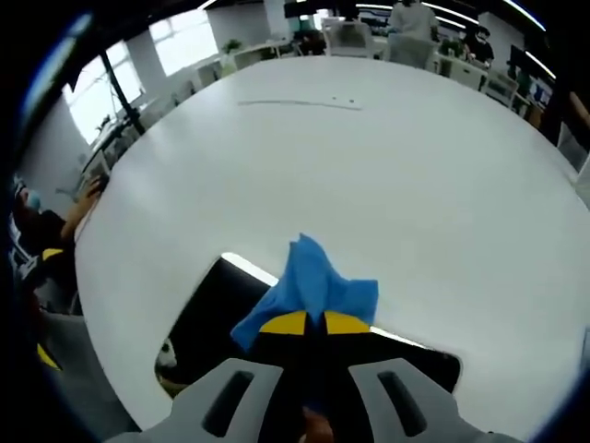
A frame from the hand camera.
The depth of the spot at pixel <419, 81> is 38.5 centimetres.
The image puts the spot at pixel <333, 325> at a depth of 9.2 centimetres.
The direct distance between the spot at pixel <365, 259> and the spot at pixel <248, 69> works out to 99.2 centimetres.
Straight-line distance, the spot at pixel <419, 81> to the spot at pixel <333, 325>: 65.2 centimetres.
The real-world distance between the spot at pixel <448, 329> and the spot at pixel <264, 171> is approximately 24.8 centimetres.
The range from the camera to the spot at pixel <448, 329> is 10.7 centimetres.
